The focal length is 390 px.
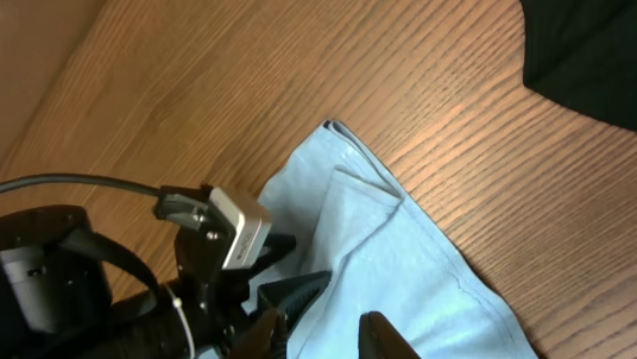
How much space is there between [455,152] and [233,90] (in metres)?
0.224

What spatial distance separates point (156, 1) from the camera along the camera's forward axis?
43.6cm

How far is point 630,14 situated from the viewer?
0.820 feet

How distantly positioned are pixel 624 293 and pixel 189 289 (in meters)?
0.294

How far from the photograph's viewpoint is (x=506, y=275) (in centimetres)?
28.6

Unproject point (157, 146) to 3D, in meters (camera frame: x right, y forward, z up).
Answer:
(-0.182, 0.436, 0.037)

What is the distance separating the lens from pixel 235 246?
23.3 centimetres

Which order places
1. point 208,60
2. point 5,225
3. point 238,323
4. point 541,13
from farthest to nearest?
point 208,60, point 541,13, point 238,323, point 5,225

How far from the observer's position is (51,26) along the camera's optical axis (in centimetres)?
45.6

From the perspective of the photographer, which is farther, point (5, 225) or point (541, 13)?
point (541, 13)

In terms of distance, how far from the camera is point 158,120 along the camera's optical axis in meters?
0.436

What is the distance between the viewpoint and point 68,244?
7.69 inches

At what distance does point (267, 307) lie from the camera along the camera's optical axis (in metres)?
0.255

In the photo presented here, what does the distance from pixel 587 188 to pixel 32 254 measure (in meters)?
0.337

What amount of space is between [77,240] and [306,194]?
0.195 m

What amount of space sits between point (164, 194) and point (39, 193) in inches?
16.05

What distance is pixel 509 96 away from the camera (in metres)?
0.286

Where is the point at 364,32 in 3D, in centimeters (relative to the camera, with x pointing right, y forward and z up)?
(3.9, 33.4, 12.6)

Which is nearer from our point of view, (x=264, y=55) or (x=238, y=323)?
(x=238, y=323)

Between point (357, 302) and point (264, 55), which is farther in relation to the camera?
point (264, 55)

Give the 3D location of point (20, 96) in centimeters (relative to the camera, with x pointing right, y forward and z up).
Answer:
(-38.9, 50.4, 10.8)

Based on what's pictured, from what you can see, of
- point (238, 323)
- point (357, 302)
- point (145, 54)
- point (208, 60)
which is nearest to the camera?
point (238, 323)

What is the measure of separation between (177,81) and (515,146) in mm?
340
